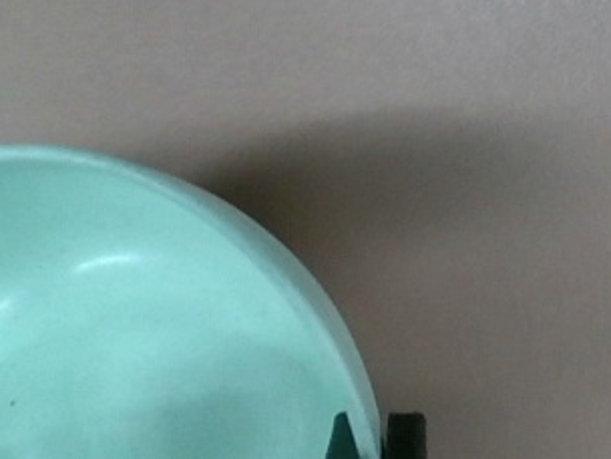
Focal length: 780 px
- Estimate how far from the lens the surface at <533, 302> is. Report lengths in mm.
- 211 millimetres.
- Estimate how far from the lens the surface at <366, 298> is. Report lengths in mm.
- 218 millimetres.
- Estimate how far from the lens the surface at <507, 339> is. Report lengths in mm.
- 214 millimetres.
